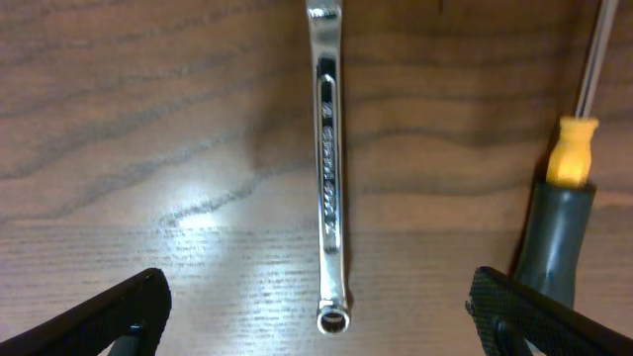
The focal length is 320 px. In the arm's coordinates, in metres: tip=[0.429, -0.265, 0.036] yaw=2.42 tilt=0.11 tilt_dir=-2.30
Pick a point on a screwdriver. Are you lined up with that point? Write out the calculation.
Screwdriver: at (564, 193)
Where the gripper would land: (313, 224)
Error right in the picture: about 0.090 m
Error up in the picture: about 0.022 m
Picture right, in the arm's axes = (cos(yaw), sin(yaw)) = (cos(2.42), sin(2.42)) = (-0.751, 0.661)
Picture up, in the arm's axes = (-sin(yaw), cos(yaw)) = (-0.661, -0.751)
Move = error right * picture right + error up * picture up = 0.090 * (-0.751, 0.661) + 0.022 * (-0.661, -0.751) = (-0.082, 0.043) m
Target = tip + move = (0.429, -0.265) + (-0.082, 0.043) = (0.347, -0.222) m
Distance to move = sqrt((-0.082)^2 + 0.043^2) = 0.093 m
Lined up (within 0.02 m)? 0.093 >= 0.02, so no
